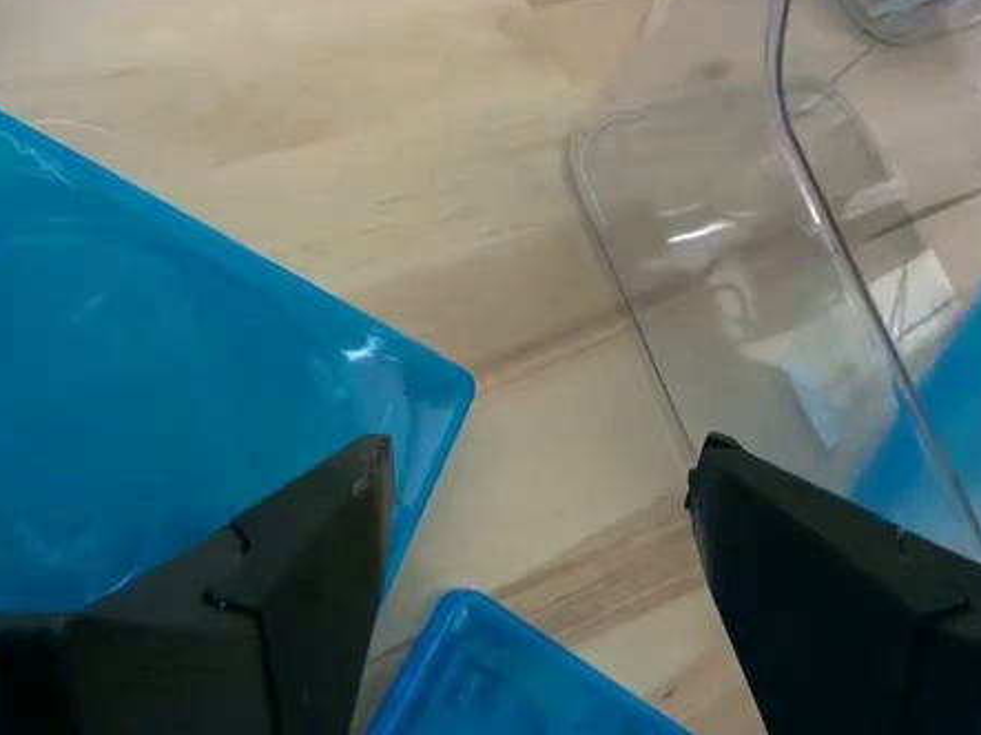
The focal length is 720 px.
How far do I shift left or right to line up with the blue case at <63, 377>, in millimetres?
left: 104 mm
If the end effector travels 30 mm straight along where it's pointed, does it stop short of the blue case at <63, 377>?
yes
